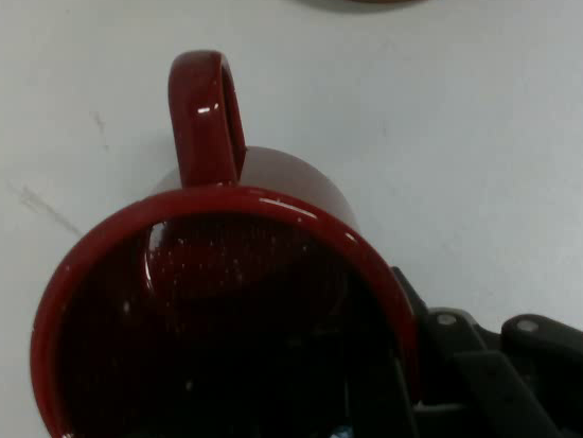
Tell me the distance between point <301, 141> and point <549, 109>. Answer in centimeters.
~10.1 cm
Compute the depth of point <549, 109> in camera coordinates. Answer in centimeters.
It's 26.1 cm away.
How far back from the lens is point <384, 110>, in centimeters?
It's roughly 27.4 cm from the lens.
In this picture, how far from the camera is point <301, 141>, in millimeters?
It's roughly 280 mm from the lens.
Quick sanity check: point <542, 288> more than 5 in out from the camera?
yes
